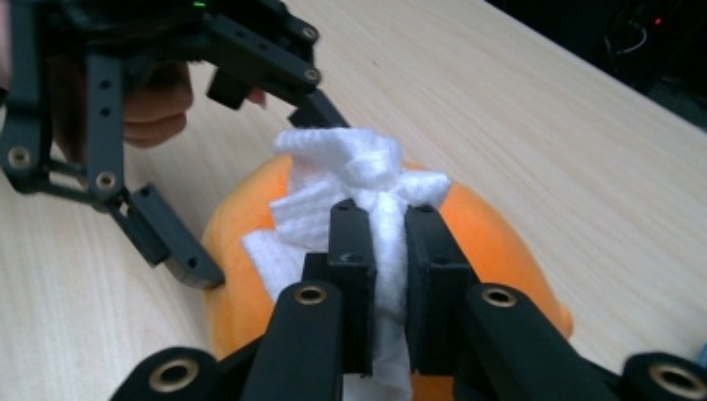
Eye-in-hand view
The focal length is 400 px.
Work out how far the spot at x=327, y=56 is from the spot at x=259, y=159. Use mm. 169 millimetres
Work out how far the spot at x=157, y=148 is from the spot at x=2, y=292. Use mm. 130 millimetres
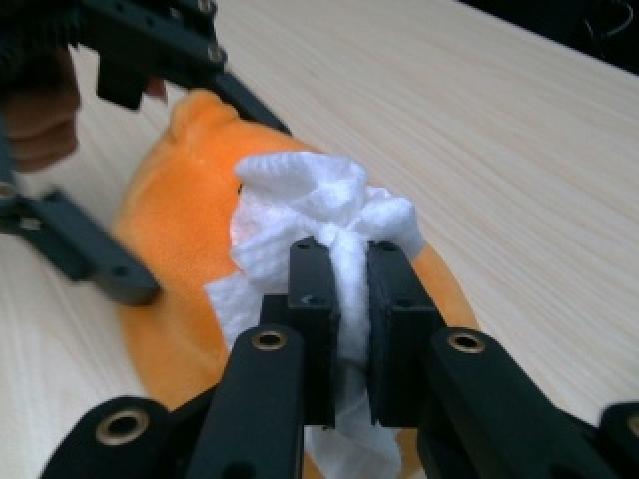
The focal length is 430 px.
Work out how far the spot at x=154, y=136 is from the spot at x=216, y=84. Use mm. 192 millimetres
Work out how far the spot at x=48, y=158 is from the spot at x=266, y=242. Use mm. 138 millimetres
